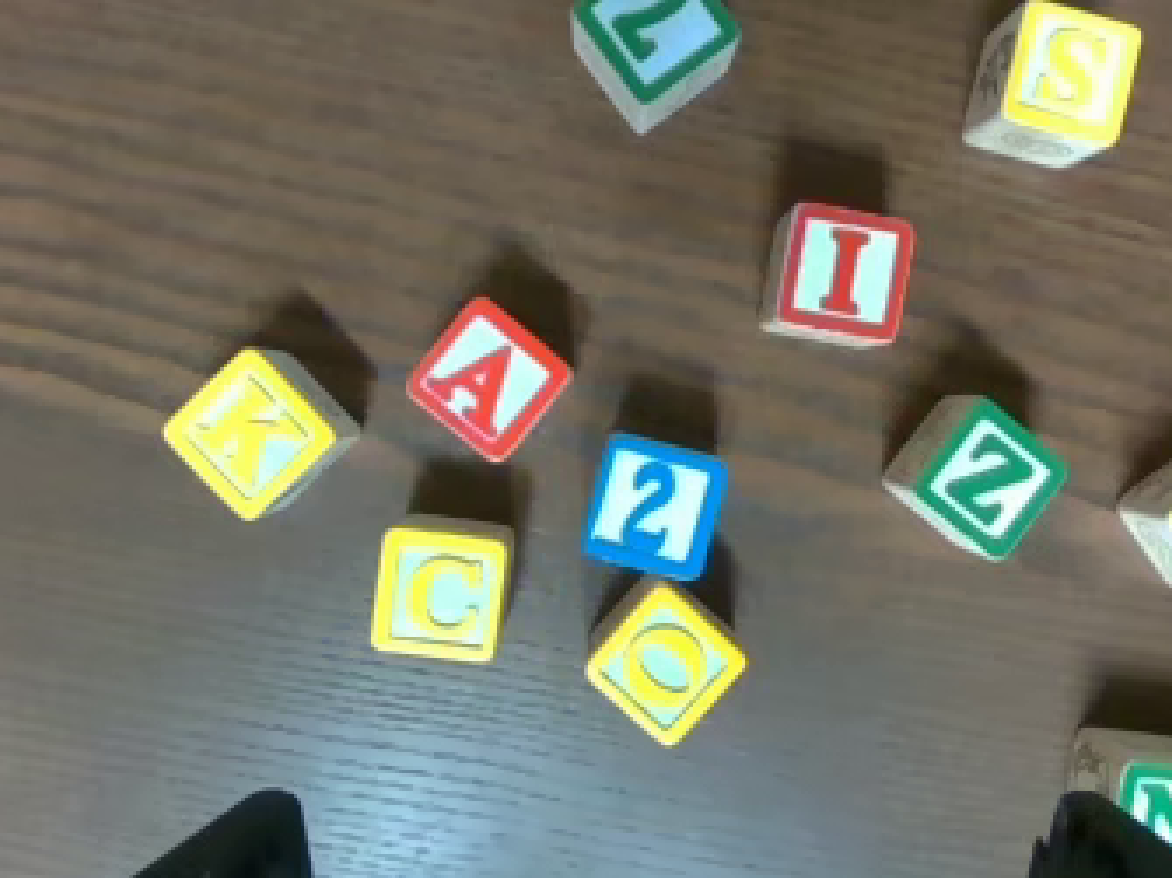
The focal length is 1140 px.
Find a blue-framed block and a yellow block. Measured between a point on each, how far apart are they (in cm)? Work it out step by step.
Blue-framed block: pixel (638, 547), depth ≈ 27.4 cm
Yellow block: pixel (669, 659), depth ≈ 27.6 cm
Gap across the image ≈ 2.8 cm
Depth gap = 27.6 − 27.4 = 0.2 cm
Straight-line distance = √(gap across the image² + depth gap²) = √(2.8² + 0.2²) = 2.8 cm
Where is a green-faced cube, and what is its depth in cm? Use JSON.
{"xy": [652, 29], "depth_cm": 26.8}
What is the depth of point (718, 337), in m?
0.30
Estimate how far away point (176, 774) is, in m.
0.30
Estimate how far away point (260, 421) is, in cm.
26.7
